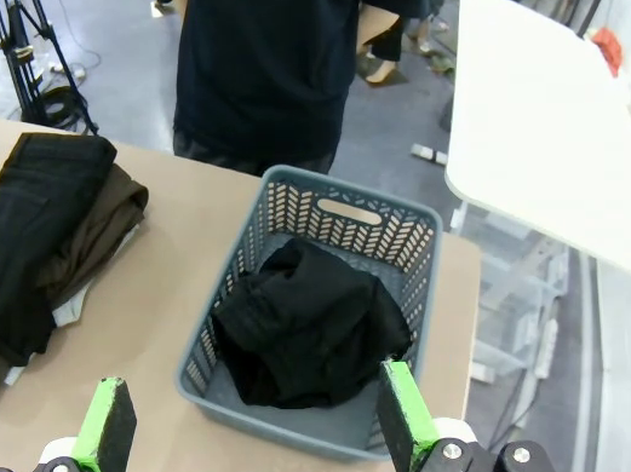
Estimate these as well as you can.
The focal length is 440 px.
> Teleop here, how wide is the black cloth seen at [305, 327] so I can set the jaws? Tell me briefly.
Around 0.198 m across.
> If I'm looking through this camera, how far away is the black cloth seen at [305, 327]? Answer in a sentence.
The camera is 0.423 m from the black cloth seen at [305, 327].
